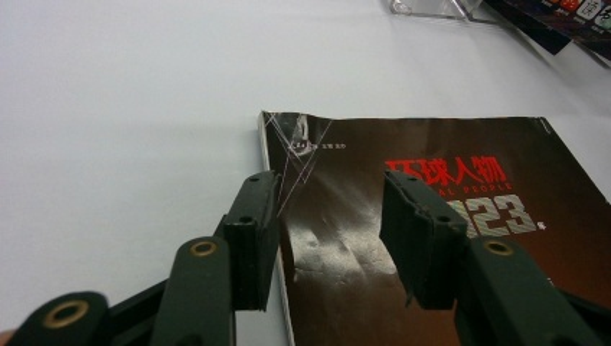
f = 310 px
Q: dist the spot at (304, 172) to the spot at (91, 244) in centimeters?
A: 9.6 cm
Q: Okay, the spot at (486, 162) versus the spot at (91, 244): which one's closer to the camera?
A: the spot at (91, 244)
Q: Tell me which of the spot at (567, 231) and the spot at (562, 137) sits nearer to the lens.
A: the spot at (567, 231)
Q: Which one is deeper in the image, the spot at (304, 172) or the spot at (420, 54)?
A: the spot at (420, 54)
